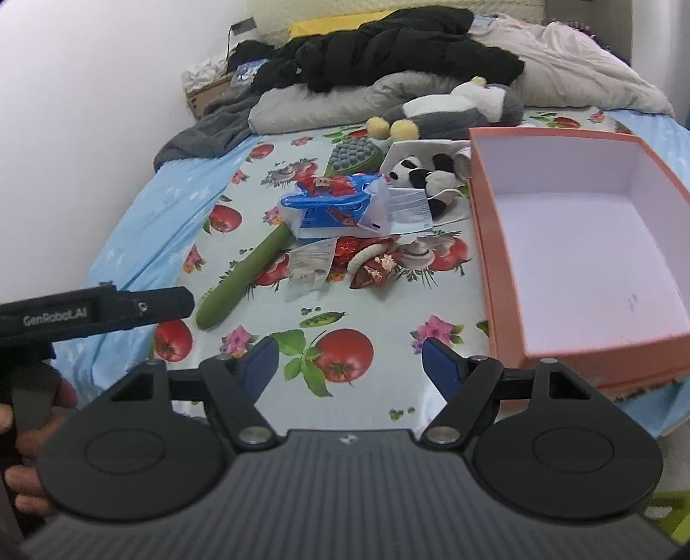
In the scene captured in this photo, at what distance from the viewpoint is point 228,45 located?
1663 mm

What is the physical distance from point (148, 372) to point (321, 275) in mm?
334

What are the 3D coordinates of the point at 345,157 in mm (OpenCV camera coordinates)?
(-10, -197, 552)

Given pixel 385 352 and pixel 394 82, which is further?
pixel 394 82

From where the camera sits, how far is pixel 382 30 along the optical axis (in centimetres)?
76.0

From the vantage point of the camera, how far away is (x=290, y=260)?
435 millimetres

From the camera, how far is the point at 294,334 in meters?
0.386

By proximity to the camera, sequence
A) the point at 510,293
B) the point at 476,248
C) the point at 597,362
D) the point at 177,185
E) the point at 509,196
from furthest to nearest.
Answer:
the point at 177,185, the point at 509,196, the point at 476,248, the point at 510,293, the point at 597,362

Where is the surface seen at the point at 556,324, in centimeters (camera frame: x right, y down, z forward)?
(23.3, 6.5, 30.4)

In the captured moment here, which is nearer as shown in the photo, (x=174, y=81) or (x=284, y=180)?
(x=284, y=180)

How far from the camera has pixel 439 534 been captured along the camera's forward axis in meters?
0.033

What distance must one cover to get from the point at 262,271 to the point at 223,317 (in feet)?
0.305

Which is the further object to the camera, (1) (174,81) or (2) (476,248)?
(1) (174,81)

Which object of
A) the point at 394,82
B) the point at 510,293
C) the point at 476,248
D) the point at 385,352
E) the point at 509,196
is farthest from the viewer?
the point at 394,82

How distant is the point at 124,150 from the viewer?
3.943ft

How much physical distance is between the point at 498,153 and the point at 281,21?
1.881 m

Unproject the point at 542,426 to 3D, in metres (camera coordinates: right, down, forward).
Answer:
(0.041, 0.034, 0.053)

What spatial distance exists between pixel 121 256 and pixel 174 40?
64.60 inches

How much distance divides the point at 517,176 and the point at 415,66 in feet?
1.335

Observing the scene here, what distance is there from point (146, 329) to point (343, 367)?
31.8 centimetres

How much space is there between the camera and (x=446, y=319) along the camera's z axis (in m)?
0.352

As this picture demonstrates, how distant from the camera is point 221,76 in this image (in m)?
1.580

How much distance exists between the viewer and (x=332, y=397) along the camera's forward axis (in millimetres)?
322
